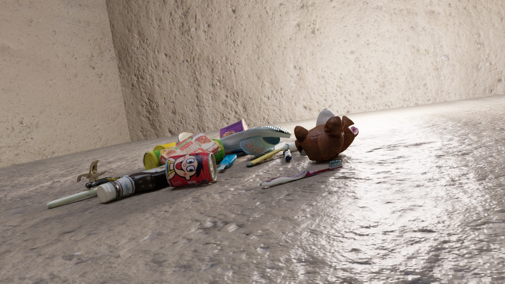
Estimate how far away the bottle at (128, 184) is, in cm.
77.3
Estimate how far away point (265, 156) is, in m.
0.948
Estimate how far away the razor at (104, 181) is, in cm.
84.9
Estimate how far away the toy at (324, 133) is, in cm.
86.7
